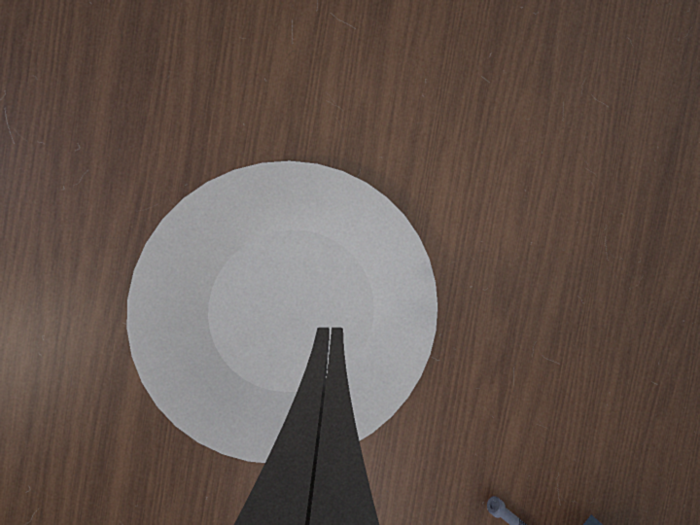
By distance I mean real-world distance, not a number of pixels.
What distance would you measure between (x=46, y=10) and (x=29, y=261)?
0.454 feet

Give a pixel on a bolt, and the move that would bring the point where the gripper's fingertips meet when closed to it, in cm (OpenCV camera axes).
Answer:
(500, 510), offset (11.9, 15.2, 9.9)

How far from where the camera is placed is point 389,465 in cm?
24.3

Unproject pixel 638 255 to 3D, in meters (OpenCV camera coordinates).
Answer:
(0.233, -0.006, 0.275)

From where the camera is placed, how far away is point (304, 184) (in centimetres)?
20.6

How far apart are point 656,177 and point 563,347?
0.16 m

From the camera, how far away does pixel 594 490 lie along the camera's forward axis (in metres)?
0.28

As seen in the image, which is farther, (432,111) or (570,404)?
(570,404)

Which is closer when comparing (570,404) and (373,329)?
(373,329)

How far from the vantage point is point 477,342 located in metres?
0.25

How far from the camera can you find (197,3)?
0.658 ft

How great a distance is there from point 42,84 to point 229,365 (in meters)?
0.19

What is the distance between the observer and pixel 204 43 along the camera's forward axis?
7.98 inches

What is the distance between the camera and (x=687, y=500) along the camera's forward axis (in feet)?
0.99

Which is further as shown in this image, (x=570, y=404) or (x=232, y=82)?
(x=570, y=404)

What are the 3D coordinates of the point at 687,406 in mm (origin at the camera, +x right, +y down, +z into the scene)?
(293, 125, 295)

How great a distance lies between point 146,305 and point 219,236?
0.182 feet

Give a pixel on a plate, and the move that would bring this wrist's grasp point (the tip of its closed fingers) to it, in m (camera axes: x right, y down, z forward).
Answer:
(268, 297), offset (-0.043, -0.008, 0.065)

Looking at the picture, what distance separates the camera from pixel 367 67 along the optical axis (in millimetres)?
222
